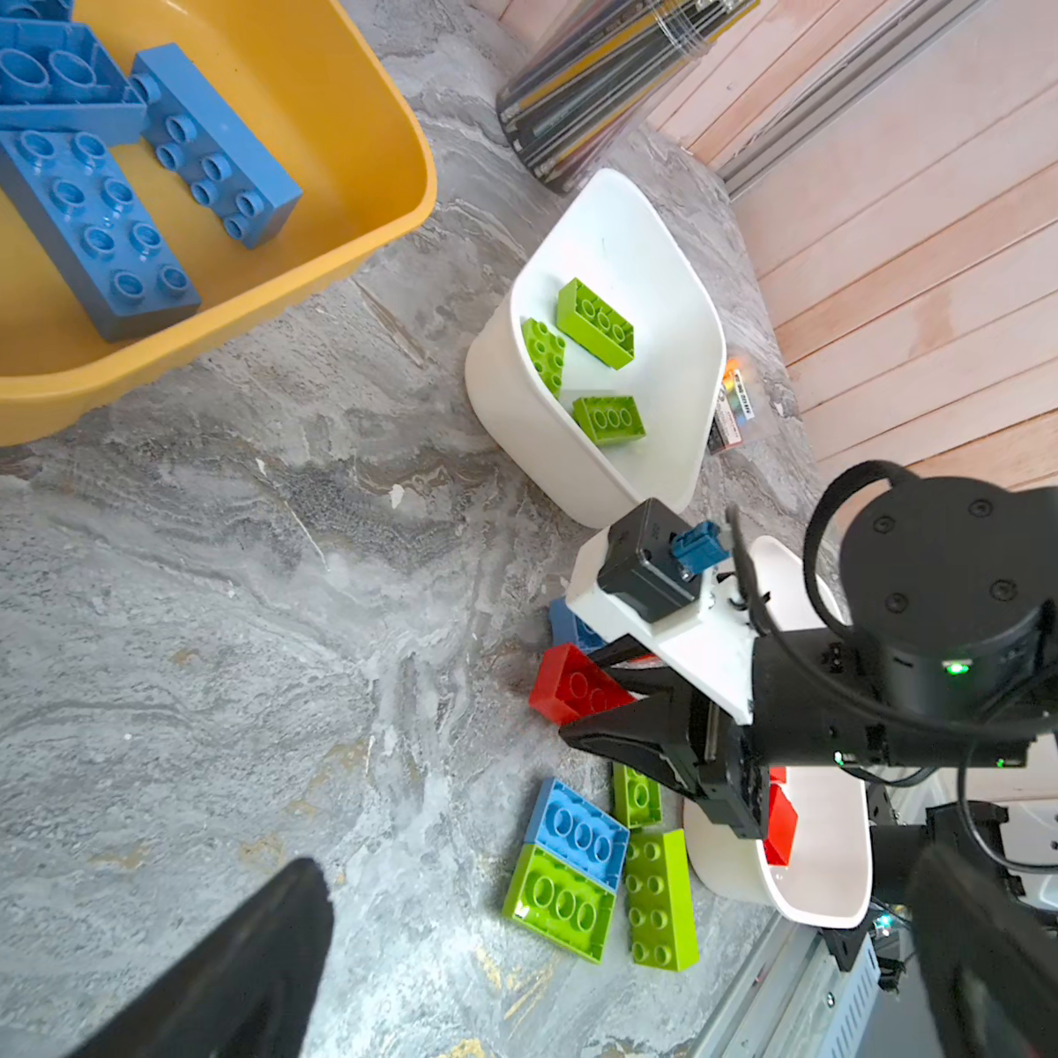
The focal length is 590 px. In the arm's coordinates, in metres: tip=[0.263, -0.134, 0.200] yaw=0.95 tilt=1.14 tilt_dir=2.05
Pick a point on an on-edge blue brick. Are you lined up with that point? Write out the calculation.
On-edge blue brick: at (63, 182)
Spot straight below the gripper: (235, 885)
Offset right in the picture ≈ -0.119 m
Offset up in the picture ≈ 0.206 m
Picture right, in the arm's axes = (cos(yaw), sin(yaw)) = (cos(0.95), sin(0.95)) = (0.582, 0.813)
Picture up, in the arm's axes = (-sin(yaw), cos(yaw)) = (-0.813, 0.582)
Move = offset right · picture right + offset up · picture up = -0.119 · (0.582, 0.813) + 0.206 · (-0.813, 0.582) = (-0.237, 0.023) m
Goal = tip + move = (0.263, -0.134) + (-0.237, 0.023) = (0.026, -0.111) m
Length of the move = √((-0.237)² + 0.023²) = 0.238 m
Lined up (within 0.02 m)? 0.238 ≥ 0.02, so no
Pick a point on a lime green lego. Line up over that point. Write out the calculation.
Lime green lego: at (585, 317)
Spot straight below the gripper: (235, 885)
Offset right in the picture ≈ 0.132 m
Offset up in the picture ≈ 0.339 m
Picture right, in the arm's axes = (cos(yaw), sin(yaw)) = (cos(0.95), sin(0.95)) = (0.582, 0.813)
Picture up, in the arm's axes = (-sin(yaw), cos(yaw)) = (-0.813, 0.582)
Move = offset right · picture right + offset up · picture up = 0.132 · (0.582, 0.813) + 0.339 · (-0.813, 0.582) = (-0.199, 0.305) m
Goal = tip + move = (0.263, -0.134) + (-0.199, 0.305) = (0.064, 0.171) m
Length of the move = √((-0.199)² + 0.305²) = 0.364 m
Lined up before the move (within 0.02 m)? 0.364 ≥ 0.02, so no
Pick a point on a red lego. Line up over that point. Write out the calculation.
Red lego: at (574, 692)
Spot straight below the gripper: (235, 885)
Offset right in the picture ≈ 0.123 m
Offset up in the picture ≈ 0.079 m
Picture right, in the arm's axes = (cos(yaw), sin(yaw)) = (cos(0.95), sin(0.95)) = (0.582, 0.813)
Picture up, in the arm's axes = (-sin(yaw), cos(yaw)) = (-0.813, 0.582)
Move = offset right · picture right + offset up · picture up = 0.123 · (0.582, 0.813) + 0.079 · (-0.813, 0.582) = (0.007, 0.146) m
Goal = tip + move = (0.263, -0.134) + (0.007, 0.146) = (0.270, 0.012) m
Length of the move = √(0.007² + 0.146²) = 0.146 m
Lined up before the move (within 0.02 m)? 0.146 ≥ 0.02, so no
